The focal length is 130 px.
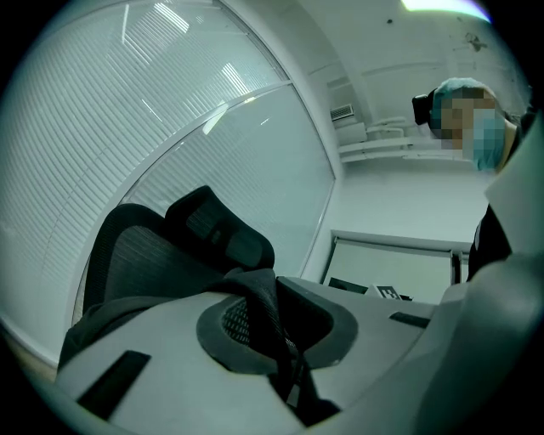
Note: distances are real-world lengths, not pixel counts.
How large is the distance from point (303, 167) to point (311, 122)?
549mm

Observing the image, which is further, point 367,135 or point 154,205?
point 367,135

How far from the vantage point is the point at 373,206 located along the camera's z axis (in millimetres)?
1271

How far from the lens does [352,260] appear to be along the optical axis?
120.4cm

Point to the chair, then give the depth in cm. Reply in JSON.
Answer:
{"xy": [161, 247], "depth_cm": 23.4}

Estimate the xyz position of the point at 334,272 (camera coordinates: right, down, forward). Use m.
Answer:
(0.675, 0.601, 1.234)

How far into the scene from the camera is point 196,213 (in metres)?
0.283

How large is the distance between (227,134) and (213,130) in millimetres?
66

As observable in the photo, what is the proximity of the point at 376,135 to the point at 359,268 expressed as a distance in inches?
72.90

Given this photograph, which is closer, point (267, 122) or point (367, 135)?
point (267, 122)

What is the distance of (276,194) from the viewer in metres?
0.764

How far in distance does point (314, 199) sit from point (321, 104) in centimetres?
124.7

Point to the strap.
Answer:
(265, 300)

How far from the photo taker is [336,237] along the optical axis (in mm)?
1452

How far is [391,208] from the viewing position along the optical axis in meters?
1.119

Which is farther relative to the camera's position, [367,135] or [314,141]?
[367,135]

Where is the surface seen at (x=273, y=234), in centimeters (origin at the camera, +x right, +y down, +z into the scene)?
(1.1, 11.2, 76.4)

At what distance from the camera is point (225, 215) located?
397 millimetres

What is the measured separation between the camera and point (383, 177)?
138.8 cm
